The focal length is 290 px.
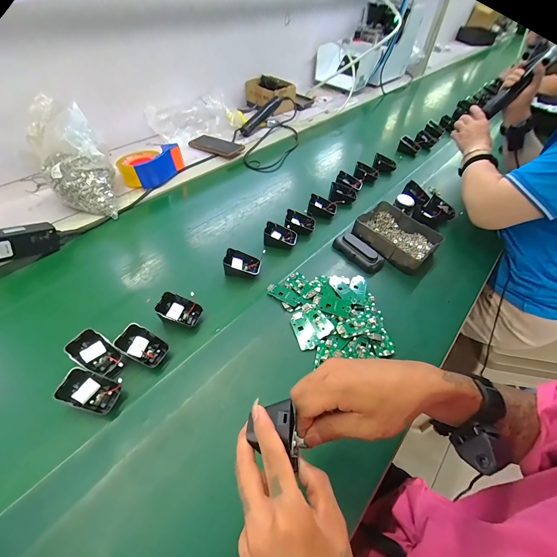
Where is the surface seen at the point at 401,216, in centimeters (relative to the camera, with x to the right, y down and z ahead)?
(27.8, -14.0, 65.8)

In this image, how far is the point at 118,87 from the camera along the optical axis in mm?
1303

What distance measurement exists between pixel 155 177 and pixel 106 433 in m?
0.594

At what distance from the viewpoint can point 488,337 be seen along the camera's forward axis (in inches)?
29.99

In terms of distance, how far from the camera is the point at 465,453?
276 mm

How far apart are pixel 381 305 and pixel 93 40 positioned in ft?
5.033

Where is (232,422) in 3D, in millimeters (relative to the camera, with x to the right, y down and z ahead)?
(-63, 198, 400)

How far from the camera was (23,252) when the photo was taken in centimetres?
53.1

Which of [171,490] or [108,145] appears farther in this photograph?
[108,145]

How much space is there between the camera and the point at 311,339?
47.0cm

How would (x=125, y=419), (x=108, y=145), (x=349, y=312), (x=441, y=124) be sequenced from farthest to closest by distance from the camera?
(x=108, y=145)
(x=441, y=124)
(x=349, y=312)
(x=125, y=419)

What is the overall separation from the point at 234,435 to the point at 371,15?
1744 mm

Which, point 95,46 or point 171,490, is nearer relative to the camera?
point 171,490

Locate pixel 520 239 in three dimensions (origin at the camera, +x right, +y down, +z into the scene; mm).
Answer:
(551, -90, 661)

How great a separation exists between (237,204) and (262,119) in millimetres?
467

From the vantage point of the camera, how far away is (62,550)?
300 millimetres

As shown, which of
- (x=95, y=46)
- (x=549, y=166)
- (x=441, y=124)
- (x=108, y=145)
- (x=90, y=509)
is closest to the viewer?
(x=90, y=509)

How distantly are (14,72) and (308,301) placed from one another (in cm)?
155.5

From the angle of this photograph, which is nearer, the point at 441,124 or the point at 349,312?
the point at 349,312

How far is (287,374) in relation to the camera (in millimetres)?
442

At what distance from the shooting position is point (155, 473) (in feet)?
1.153

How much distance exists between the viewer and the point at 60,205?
0.667m

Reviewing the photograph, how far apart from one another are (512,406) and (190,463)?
37.7cm
